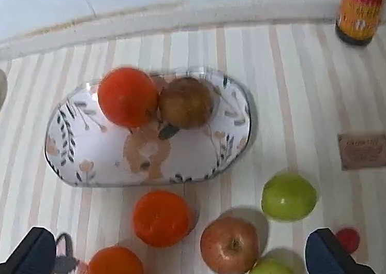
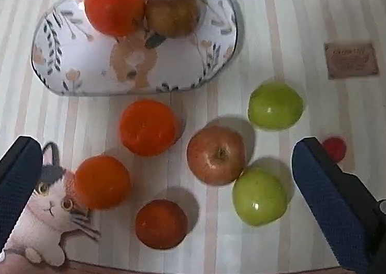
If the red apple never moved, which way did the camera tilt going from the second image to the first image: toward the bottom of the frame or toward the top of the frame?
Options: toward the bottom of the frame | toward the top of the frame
toward the top of the frame
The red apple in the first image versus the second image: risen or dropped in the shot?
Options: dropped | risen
dropped
